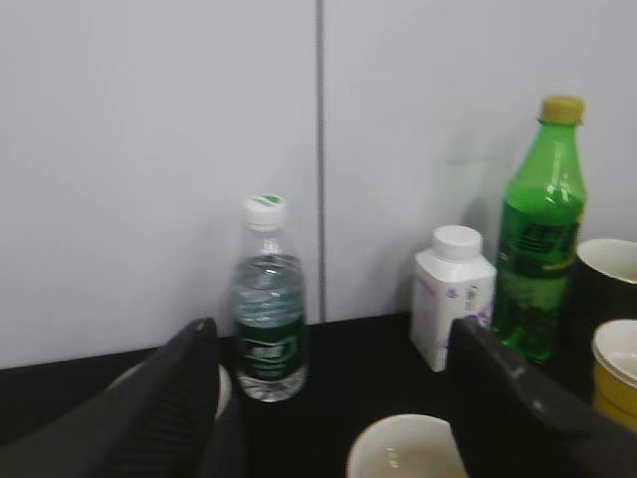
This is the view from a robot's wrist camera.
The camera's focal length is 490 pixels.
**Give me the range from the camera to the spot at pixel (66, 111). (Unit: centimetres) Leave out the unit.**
36.6

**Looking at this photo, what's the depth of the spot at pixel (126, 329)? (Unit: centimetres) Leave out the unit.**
45.4

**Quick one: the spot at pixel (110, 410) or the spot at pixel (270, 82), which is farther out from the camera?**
spot at pixel (270, 82)

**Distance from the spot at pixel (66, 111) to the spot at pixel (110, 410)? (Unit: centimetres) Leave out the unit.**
35.1

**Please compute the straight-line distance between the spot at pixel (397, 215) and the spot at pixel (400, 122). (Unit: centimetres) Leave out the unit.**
8.9

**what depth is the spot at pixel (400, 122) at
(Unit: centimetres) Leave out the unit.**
42.8

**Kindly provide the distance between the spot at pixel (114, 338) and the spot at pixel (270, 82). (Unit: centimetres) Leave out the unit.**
27.4

